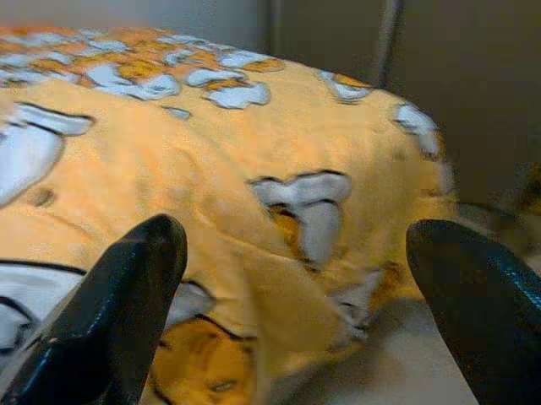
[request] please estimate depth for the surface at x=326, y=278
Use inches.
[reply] About 20.7 in
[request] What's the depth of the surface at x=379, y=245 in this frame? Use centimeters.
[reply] About 60.3 cm
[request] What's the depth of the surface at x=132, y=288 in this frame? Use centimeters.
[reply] About 6.7 cm
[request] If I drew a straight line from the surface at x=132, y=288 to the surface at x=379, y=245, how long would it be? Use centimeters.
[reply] About 58.2 cm
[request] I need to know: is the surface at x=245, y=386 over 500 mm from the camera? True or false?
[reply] False
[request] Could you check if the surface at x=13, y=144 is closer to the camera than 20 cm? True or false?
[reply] False
